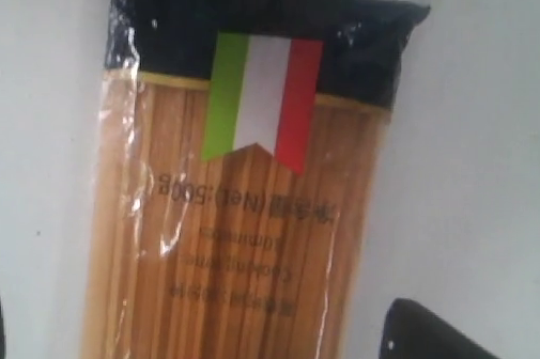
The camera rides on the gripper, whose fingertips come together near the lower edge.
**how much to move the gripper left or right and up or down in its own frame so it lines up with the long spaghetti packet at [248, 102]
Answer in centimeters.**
Shift 1.4 cm to the right and 4.9 cm up.

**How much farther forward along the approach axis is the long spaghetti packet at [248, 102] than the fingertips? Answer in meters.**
It's 0.047 m.

